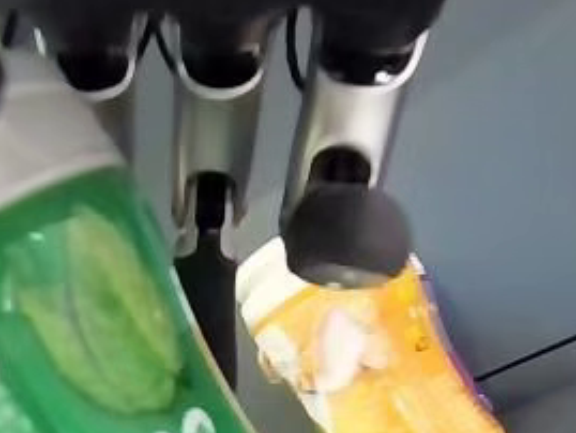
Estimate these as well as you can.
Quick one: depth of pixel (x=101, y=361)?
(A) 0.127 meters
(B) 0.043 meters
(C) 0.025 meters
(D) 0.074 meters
(D)
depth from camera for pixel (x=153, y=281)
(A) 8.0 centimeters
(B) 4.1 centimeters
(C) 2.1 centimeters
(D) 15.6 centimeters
(A)
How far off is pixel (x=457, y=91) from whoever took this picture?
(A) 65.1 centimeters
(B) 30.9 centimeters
(B)
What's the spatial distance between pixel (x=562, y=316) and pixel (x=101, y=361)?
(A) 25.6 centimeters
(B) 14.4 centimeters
(A)
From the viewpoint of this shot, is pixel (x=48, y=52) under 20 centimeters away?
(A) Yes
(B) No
(A)
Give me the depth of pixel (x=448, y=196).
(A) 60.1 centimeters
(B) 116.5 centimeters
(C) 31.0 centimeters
(C)
